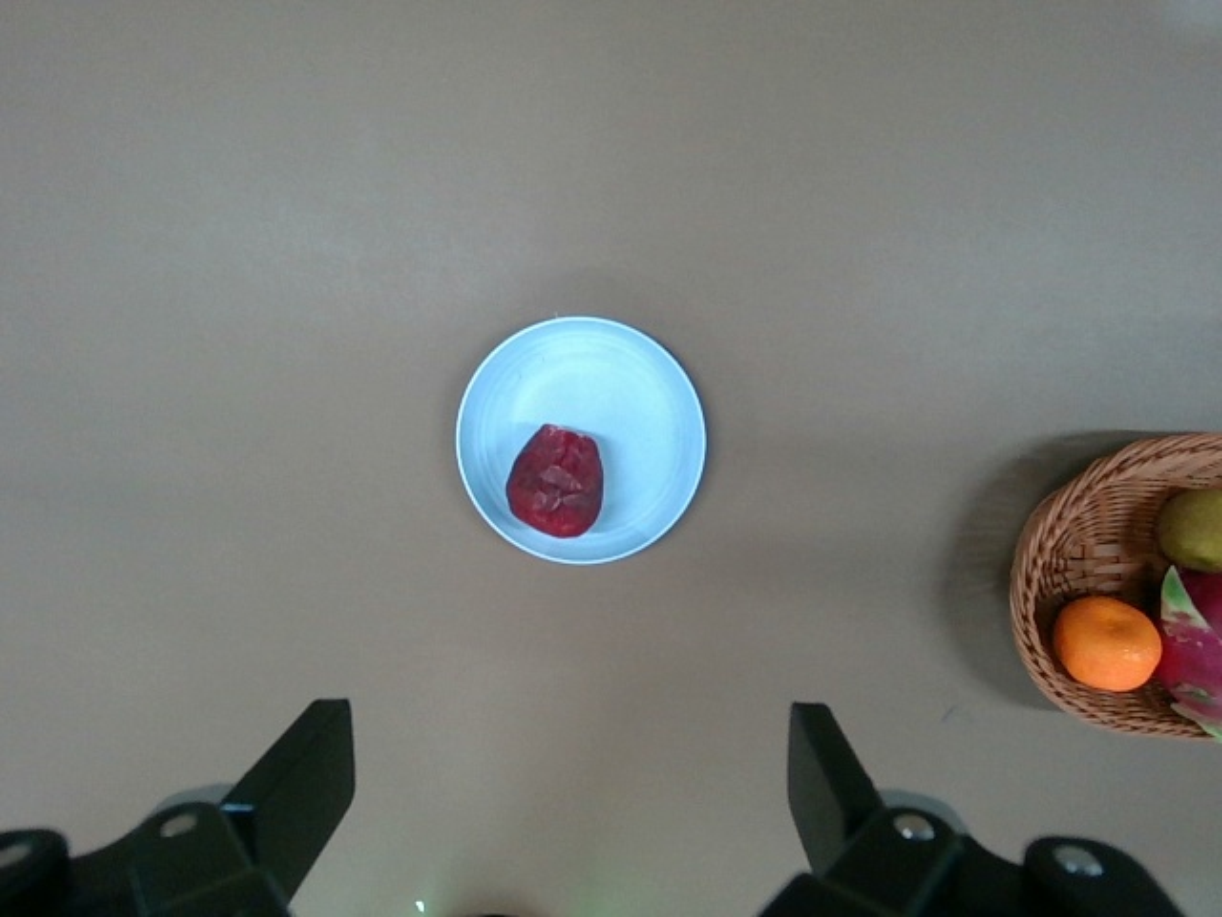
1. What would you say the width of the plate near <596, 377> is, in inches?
7.8 inches
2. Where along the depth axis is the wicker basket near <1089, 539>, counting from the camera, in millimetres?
608 millimetres
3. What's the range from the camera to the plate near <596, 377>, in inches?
23.7 inches
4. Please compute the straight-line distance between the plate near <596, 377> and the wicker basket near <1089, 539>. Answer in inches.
16.9 inches
